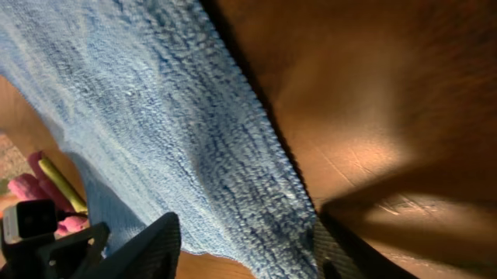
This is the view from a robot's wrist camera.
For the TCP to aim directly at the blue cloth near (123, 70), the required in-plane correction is 0.056 m left and 0.052 m up.
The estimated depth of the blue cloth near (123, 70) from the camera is 0.113 m.
